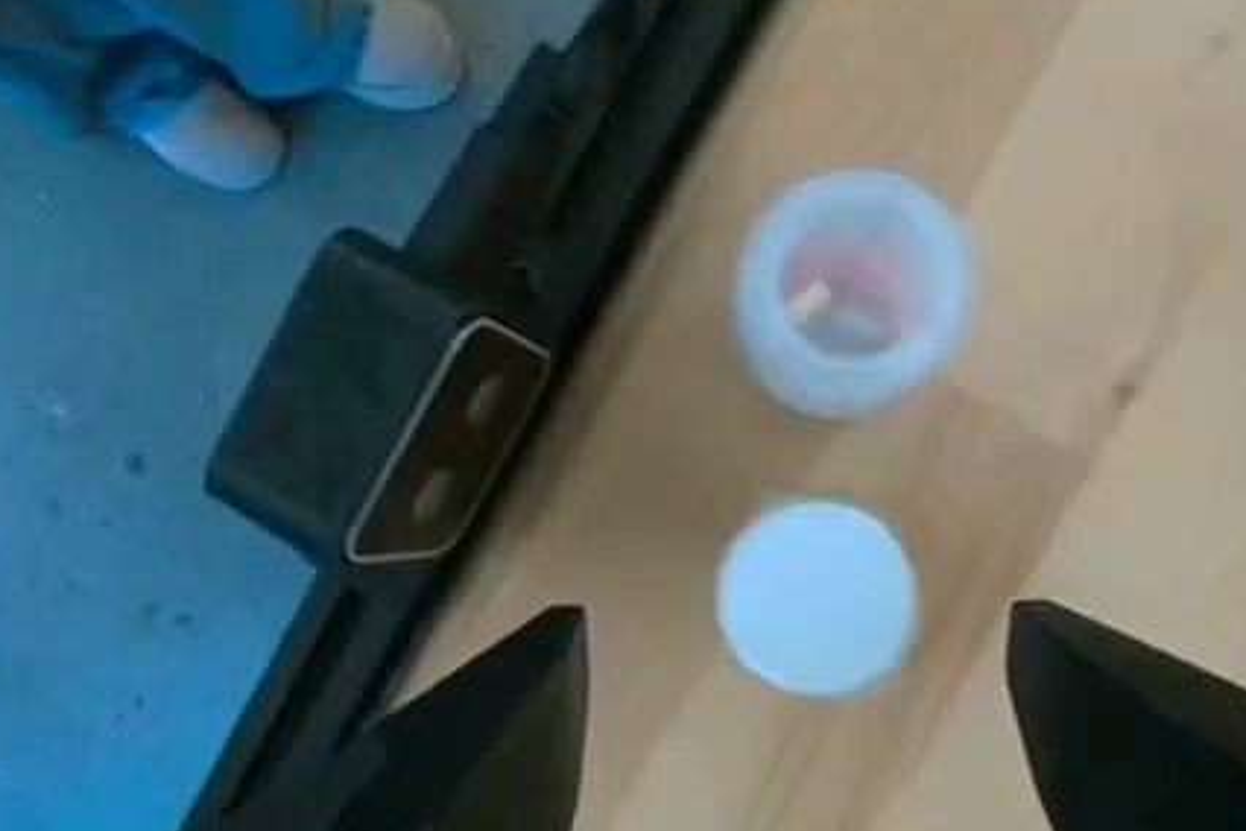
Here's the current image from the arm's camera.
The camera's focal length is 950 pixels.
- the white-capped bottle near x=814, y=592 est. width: 0.027 m
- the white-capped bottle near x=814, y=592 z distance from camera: 0.130 m
